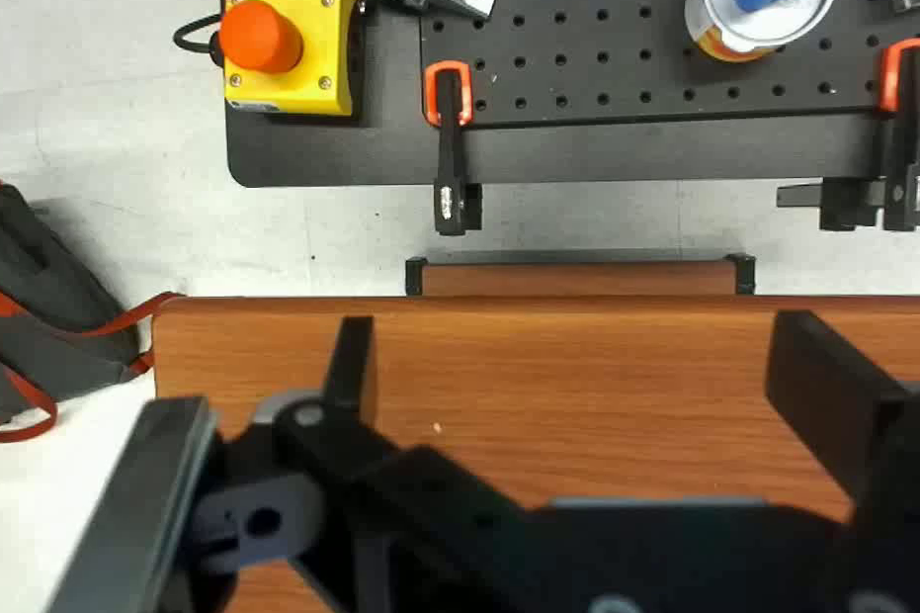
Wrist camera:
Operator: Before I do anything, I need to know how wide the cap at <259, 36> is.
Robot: The span of the cap at <259, 36> from edge to edge is 1.8 inches.
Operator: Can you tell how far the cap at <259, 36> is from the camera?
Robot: The distance between the lens and the cap at <259, 36> is 16.2 inches.
